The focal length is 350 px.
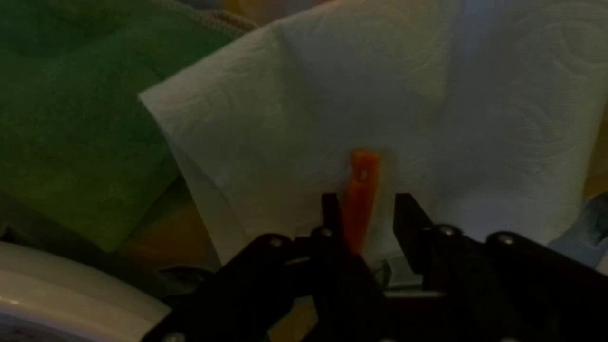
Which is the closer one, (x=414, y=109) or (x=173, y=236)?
(x=414, y=109)

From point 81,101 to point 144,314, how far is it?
0.279ft

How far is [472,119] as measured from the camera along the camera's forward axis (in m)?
0.14

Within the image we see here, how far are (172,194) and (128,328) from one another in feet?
0.22

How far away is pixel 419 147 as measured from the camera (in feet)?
0.49

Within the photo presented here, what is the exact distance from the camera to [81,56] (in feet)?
0.42

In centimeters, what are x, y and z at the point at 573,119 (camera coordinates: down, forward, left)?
(-2.2, 14.0, -10.7)

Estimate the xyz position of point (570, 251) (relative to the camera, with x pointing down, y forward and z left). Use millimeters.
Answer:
(48, 214, -162)

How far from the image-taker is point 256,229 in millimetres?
165

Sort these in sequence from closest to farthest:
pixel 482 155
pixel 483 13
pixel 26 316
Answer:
1. pixel 26 316
2. pixel 483 13
3. pixel 482 155

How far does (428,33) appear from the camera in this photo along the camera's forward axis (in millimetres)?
127

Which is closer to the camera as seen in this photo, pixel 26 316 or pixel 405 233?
pixel 26 316

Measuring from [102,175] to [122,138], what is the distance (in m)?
0.02

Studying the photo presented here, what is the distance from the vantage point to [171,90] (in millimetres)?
107

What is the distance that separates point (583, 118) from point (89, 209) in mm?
212

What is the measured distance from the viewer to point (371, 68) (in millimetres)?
126

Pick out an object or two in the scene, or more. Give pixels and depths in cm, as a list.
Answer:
- white napkin [427,119]: 14.3 cm
- spatula [363,185]: 15.2 cm

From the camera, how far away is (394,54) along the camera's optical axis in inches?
4.95
